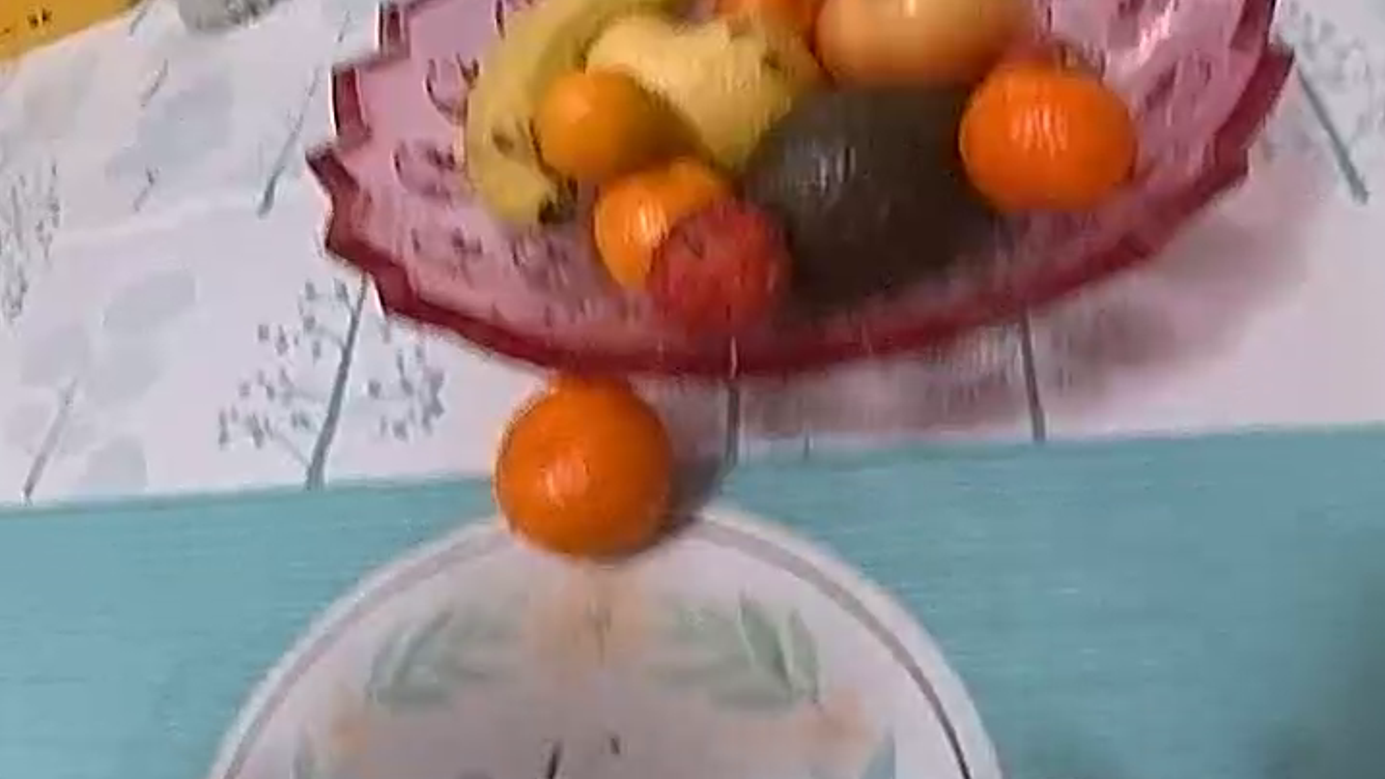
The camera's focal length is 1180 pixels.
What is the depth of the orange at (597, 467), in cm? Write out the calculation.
Real span ≈ 4.4 cm
Opposite edges: (495, 467), (673, 467)
Apparent span = 673 - 495 = 178 px
Depth = focal length × real span / apparent span = 1180 × 4.4 / 178 = 29.2 cm
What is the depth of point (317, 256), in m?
0.390
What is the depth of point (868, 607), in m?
0.280
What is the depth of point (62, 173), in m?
0.468
